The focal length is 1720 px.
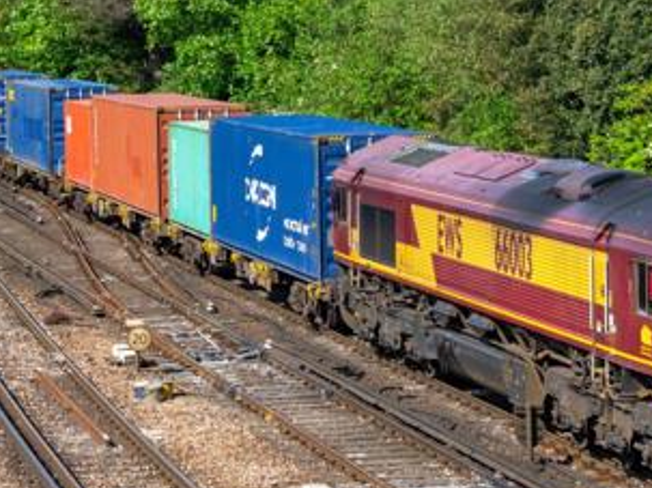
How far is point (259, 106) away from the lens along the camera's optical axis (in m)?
54.9

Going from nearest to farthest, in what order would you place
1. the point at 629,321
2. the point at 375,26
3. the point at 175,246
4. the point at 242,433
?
the point at 629,321 → the point at 242,433 → the point at 175,246 → the point at 375,26

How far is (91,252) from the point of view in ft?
134

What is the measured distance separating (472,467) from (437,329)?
4.45m

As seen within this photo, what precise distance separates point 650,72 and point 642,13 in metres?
1.25

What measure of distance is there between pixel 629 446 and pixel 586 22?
1852 centimetres

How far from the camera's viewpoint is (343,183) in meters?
28.2

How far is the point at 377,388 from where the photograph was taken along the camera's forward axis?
25.5m

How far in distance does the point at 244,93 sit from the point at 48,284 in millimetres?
24769

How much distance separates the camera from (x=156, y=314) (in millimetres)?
32421

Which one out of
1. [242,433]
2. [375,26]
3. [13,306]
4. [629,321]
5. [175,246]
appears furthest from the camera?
[375,26]

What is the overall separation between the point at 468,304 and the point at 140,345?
6.44 metres

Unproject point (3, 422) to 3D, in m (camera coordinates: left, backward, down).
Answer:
(4.30, -23.38, 2.38)

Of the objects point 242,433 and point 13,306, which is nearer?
point 242,433

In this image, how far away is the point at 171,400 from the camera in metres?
25.0

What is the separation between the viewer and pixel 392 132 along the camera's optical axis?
102ft

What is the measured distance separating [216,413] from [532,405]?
4905 mm

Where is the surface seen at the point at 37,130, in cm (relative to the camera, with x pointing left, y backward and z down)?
(841, -5085, -335)

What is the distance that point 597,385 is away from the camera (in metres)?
19.9

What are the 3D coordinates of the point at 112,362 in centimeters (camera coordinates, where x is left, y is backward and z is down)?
(339, -2777, 188)

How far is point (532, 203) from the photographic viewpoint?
21652 millimetres

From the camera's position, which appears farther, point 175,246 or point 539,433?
point 175,246
